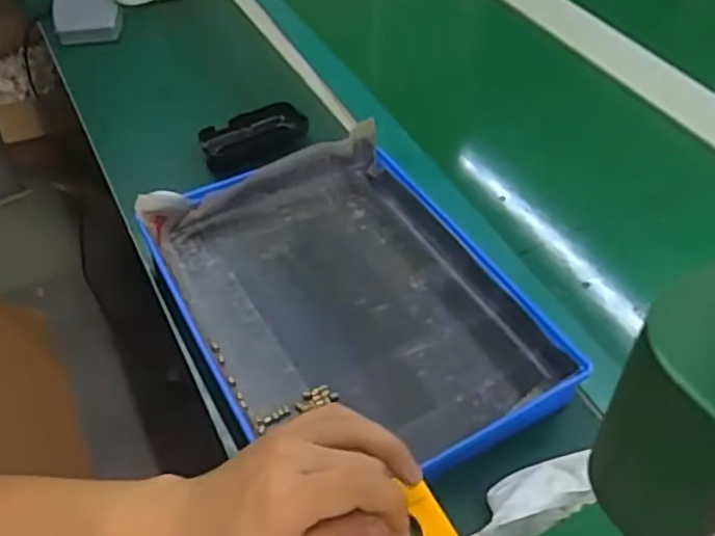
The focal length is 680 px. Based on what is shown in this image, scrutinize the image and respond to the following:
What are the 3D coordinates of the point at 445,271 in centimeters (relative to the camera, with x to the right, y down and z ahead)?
(7.6, 0.3, 58.2)

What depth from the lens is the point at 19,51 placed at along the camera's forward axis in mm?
1830

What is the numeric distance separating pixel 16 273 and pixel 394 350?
137.6 cm

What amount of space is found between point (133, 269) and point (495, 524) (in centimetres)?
128.8

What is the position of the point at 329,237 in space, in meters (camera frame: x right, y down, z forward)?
(-0.025, -0.028, 0.617)

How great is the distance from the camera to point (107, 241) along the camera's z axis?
1.581 m

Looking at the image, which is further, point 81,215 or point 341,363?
point 81,215

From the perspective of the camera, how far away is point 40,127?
1706 mm

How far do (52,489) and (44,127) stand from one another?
150.5cm

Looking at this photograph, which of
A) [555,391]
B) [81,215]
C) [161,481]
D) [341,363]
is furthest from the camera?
[81,215]

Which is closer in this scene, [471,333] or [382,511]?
[382,511]

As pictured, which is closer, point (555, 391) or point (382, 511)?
point (382, 511)

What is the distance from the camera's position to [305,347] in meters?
0.524

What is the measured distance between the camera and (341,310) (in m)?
0.550

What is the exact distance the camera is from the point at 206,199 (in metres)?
0.590

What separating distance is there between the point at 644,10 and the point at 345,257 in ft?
3.768

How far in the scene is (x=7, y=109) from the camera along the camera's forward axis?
1.775 m

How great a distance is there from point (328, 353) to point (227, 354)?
7.9cm

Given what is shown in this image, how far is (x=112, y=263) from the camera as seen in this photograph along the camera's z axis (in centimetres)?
156.1

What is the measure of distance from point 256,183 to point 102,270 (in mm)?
1073

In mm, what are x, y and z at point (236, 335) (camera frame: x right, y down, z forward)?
(-96, 53, 534)

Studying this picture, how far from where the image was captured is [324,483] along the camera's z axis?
1.084 feet

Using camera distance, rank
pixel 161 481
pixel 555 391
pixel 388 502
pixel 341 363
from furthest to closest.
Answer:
pixel 341 363 > pixel 555 391 > pixel 161 481 > pixel 388 502
